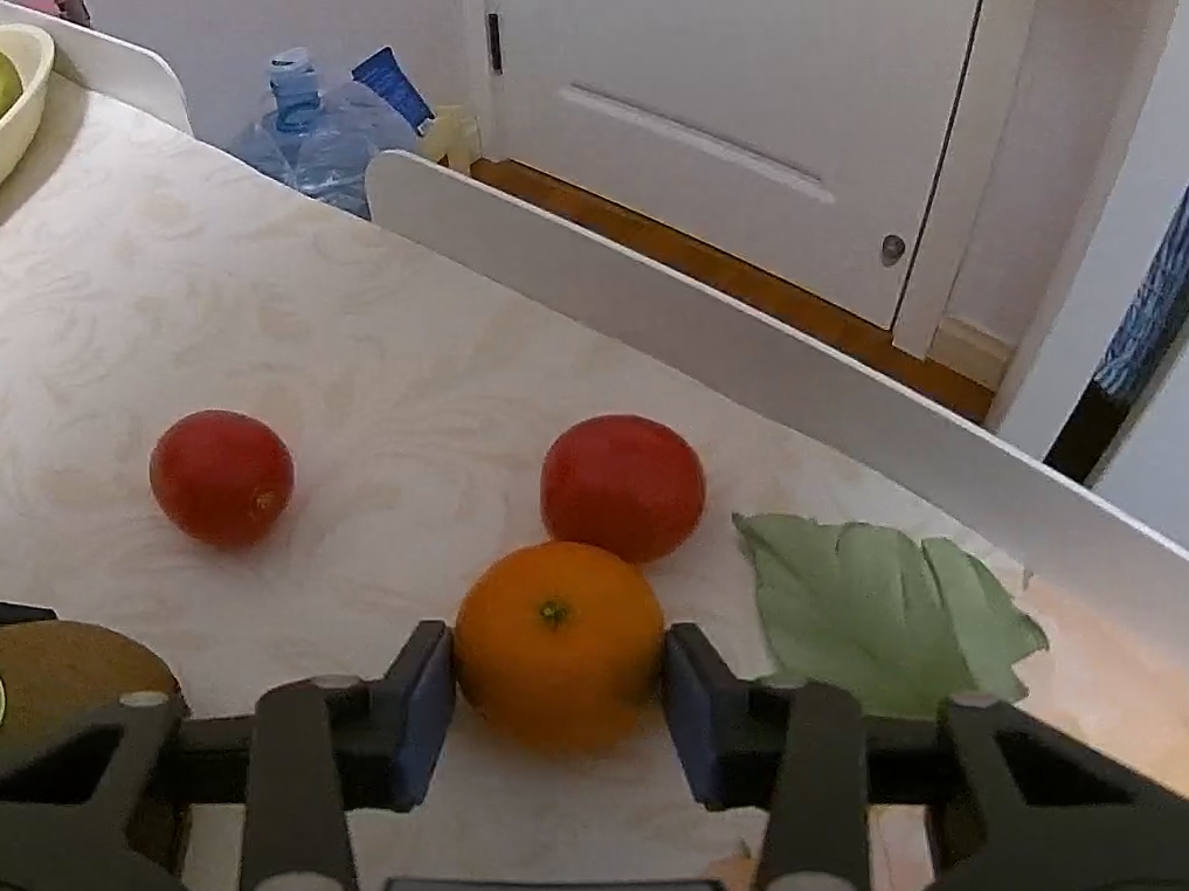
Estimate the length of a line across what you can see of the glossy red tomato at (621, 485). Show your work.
Actual size ≈ 3.4 cm
Edge pixels: (543, 461), (704, 511)
Size in the image = sqrt((704 - 543)^2 + (511 - 461)^2) = 169 px
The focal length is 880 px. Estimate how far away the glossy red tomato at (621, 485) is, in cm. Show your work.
Distance from the camera = focal length * actual size / size in the image = 880 * 3.4 / 169 = 17.7 cm
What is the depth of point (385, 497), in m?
0.20
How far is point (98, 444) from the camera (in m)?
0.21
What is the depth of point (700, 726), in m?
0.10
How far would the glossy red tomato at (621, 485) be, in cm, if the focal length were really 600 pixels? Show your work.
Distance from the camera = focal length * actual size / size in the image = 600 * 3.4 / 169 = 12.1 cm
